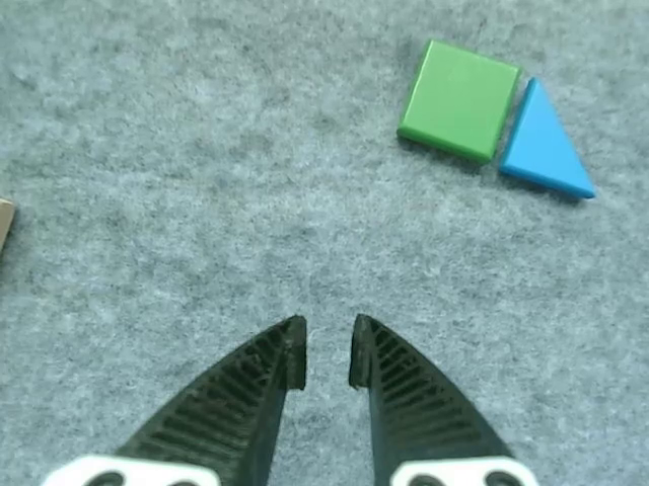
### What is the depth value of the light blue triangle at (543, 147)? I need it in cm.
16.7 centimeters

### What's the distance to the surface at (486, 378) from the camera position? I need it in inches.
6.5 inches

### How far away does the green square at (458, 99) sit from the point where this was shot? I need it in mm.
165 millimeters

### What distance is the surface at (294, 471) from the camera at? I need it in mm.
165 millimeters

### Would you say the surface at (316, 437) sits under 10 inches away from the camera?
yes

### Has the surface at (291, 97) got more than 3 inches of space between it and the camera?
yes

